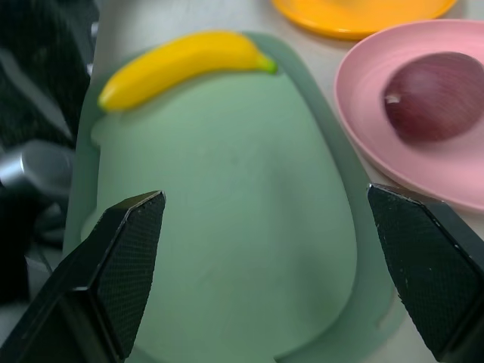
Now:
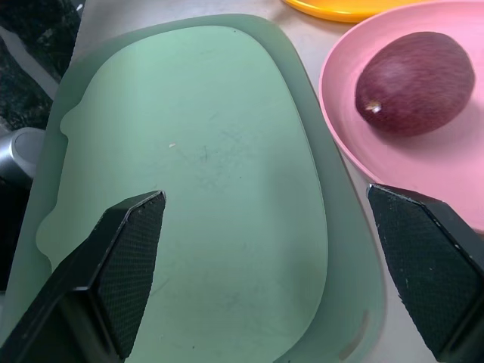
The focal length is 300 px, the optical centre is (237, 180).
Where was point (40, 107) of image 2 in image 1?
[34, 121]
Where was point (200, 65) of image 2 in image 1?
[217, 78]
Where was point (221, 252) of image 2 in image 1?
[259, 247]
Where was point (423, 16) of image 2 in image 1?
[418, 33]
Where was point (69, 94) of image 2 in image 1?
[90, 106]
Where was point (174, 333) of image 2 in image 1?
[222, 324]
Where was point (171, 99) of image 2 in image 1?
[193, 109]
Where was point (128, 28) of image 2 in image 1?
[140, 44]
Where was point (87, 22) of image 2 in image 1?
[98, 39]
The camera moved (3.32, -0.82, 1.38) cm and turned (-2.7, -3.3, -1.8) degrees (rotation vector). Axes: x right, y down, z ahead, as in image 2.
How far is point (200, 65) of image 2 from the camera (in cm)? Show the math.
In image 1: (217, 78)
Lens distortion: small
With the camera's turn undone = (217, 78) rotated by (2.7, 3.3, 1.8) degrees = (238, 62)
Disparity in x = 238 - 200 = 38 px
Pixels from centre = 238 - 237 = 1 px
Depth = (focal length * move right - pixels from centre * move ahead) / disparity = (300 * 3.32 - 1 * 1.38) / 38 = (996 - 1.38) / 38 = 994.62 / 38 = 26.2 cm
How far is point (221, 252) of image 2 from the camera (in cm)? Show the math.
In image 1: (259, 247)
Lens distortion: small
With the camera's turn undone = (259, 247) rotated by (2.7, 3.3, 1.8) degrees = (274, 234)
Disparity in x = 274 - 221 = 53 px
Pixels from centre = 274 - 237 = 37 px
Depth = (focal length * move right - pixels from centre * move ahead) / disparity = (300 * 3.32 - 37 * 1.38) / 53 = (996 - 51.06) / 53 = 944.94 / 53 = 17.8 cm
